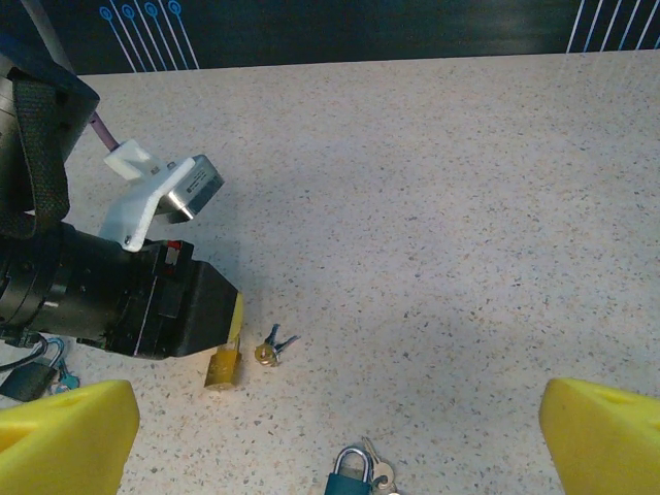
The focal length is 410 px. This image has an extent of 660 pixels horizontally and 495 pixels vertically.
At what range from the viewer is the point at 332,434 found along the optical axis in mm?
256

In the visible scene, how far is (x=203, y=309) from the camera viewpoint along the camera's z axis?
0.239m

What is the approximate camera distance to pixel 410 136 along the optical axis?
0.430 meters

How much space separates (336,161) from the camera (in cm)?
42.2

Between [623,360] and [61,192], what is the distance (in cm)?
33.0

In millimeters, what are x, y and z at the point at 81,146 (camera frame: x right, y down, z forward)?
(-320, -135, 513)

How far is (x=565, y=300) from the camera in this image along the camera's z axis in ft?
0.949

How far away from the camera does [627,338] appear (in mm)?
266

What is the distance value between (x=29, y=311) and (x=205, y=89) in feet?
1.490

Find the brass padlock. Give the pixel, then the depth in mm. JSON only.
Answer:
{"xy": [222, 366], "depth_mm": 284}

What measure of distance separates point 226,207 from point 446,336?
9.55 inches

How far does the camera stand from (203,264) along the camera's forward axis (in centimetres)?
24.0

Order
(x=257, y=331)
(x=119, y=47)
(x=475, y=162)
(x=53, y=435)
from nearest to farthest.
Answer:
1. (x=53, y=435)
2. (x=257, y=331)
3. (x=475, y=162)
4. (x=119, y=47)

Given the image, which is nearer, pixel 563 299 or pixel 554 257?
pixel 563 299

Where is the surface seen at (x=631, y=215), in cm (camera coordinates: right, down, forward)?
(24.6, -3.0, 32.8)

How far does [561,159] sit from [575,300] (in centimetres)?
15.7

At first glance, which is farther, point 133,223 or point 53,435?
point 133,223

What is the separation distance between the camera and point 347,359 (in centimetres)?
28.6

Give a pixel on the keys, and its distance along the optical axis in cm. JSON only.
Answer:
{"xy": [270, 349], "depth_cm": 29.4}

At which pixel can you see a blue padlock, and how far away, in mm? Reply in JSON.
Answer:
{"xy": [351, 480], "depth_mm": 230}
